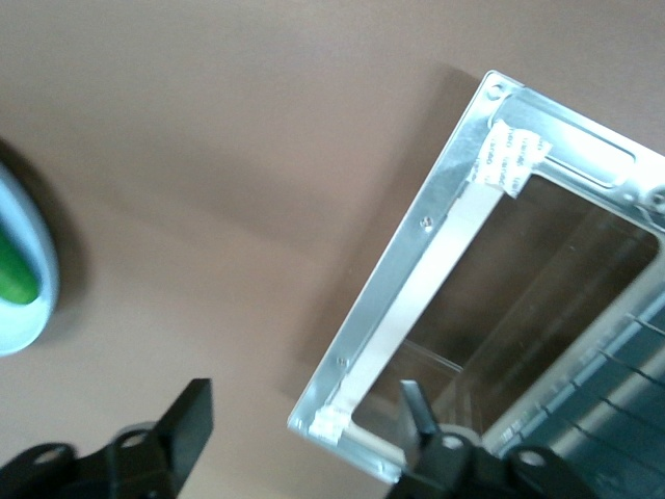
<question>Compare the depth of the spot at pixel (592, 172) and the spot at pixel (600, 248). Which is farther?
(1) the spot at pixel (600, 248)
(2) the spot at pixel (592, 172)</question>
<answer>(1)</answer>
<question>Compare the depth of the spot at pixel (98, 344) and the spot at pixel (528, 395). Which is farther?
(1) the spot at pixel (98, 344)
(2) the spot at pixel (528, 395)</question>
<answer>(1)</answer>
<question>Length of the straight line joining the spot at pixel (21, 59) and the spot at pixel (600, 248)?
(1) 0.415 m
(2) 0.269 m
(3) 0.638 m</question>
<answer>(1)</answer>
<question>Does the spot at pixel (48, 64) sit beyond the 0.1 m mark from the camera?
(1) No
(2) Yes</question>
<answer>(2)</answer>
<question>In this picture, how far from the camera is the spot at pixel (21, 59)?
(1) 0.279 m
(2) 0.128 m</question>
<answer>(1)</answer>
